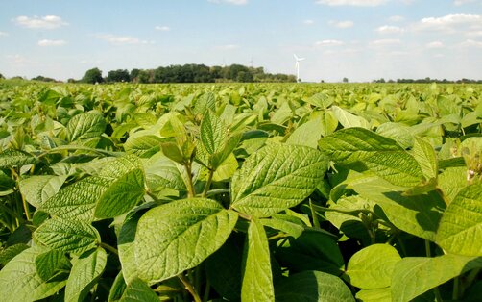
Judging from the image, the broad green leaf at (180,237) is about 10.0 cm long.
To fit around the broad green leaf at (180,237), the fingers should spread 5.6 cm.
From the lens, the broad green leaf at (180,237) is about 52.7 cm away.
